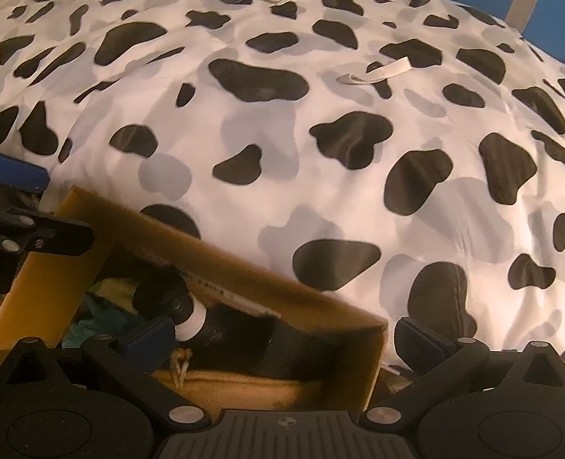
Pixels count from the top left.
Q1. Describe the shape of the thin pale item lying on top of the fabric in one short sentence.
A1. It is a narrow, slightly curved strip.

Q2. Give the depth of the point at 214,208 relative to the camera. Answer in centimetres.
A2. 26.2 cm

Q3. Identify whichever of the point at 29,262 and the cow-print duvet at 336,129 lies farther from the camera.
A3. the cow-print duvet at 336,129

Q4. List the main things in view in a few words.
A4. Spotted fabric, open box with assorted items, thin pale strip, black gripper parts

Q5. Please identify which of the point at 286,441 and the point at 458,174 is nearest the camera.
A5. the point at 286,441

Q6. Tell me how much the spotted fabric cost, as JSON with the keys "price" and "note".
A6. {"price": null, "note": "The price can't be told from the photo."}

